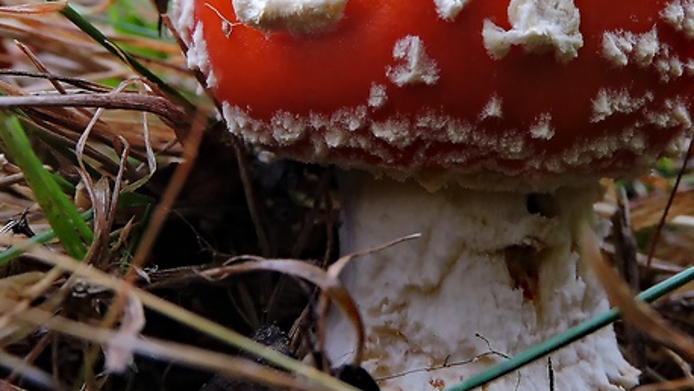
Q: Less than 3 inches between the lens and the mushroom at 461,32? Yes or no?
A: no
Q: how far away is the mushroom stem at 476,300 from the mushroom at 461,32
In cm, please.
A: about 4.2 centimeters
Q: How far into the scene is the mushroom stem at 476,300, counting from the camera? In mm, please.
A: about 163 millimeters
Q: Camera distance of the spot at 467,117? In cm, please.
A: about 14.2 centimeters
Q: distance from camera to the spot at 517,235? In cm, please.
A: about 16.4 centimeters
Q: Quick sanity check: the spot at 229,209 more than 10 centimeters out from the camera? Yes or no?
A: yes
